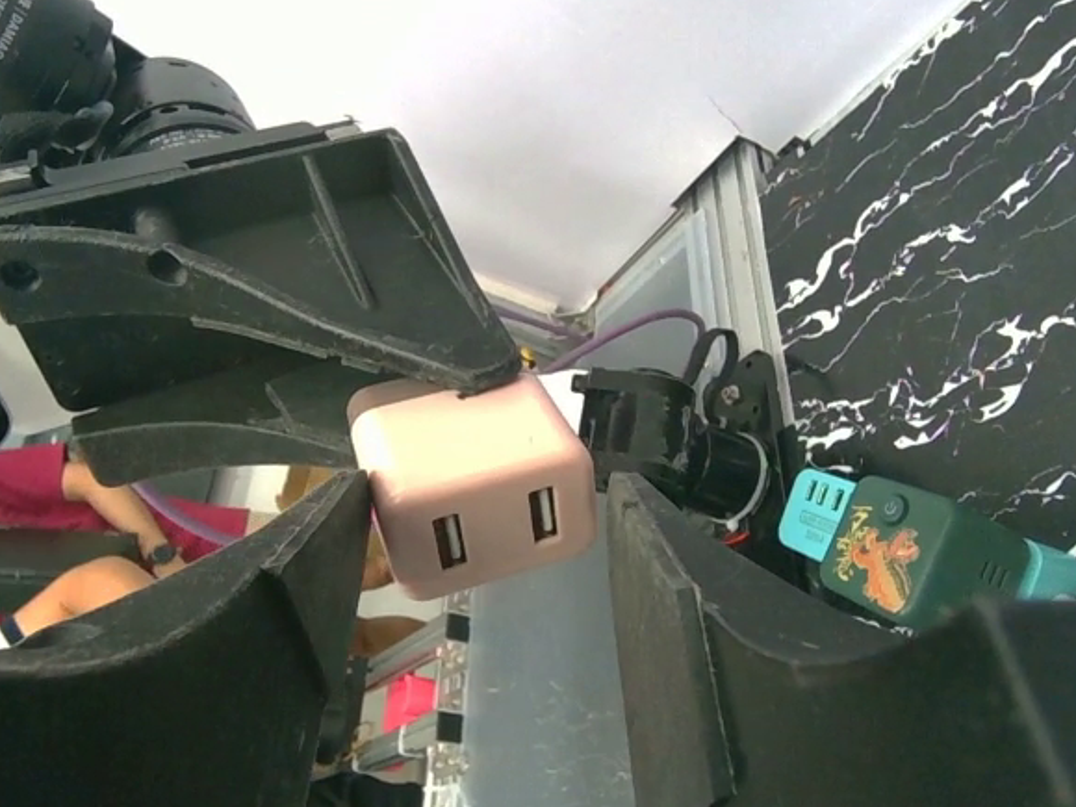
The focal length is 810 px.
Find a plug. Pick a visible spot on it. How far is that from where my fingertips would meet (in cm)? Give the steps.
Where the fingertips would meet: pixel (483, 487), depth: about 14.9 cm
Plug: pixel (473, 462), depth: about 14.7 cm
Ahead = object depth - fingertip depth = 14.7 - 14.9 = -0.2 cm
Right of the fingertips: about -0.2 cm
Down from the fingertips: about -0.5 cm
Straight-line distance = sqrt(ahead^2 + right^2 + down^2) = sqrt((-0.2)^2 + (-0.2)^2 + (-0.5)^2) = 0.6 cm
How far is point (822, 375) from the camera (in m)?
0.542
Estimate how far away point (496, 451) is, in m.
0.149
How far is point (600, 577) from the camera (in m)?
0.710
